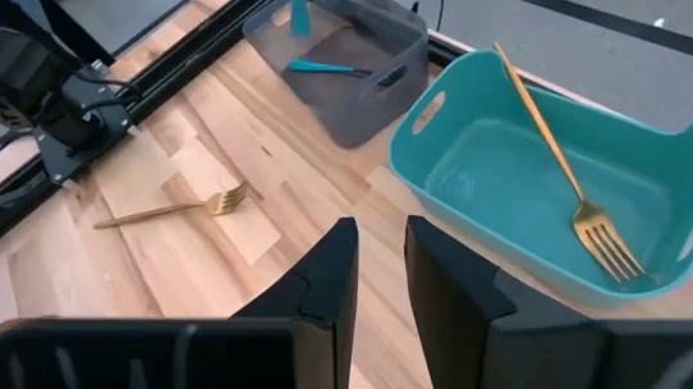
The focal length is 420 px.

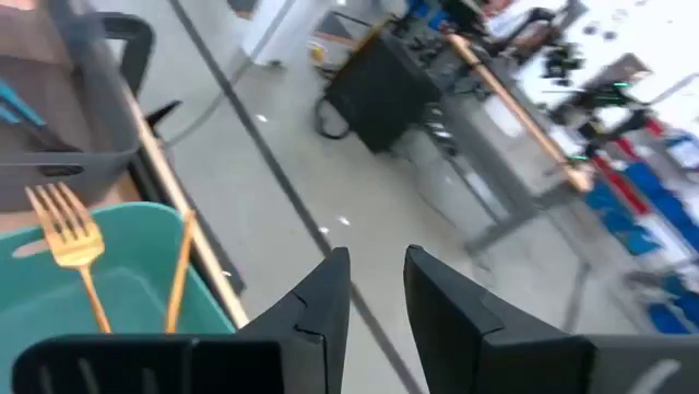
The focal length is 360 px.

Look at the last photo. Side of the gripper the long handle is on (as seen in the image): left
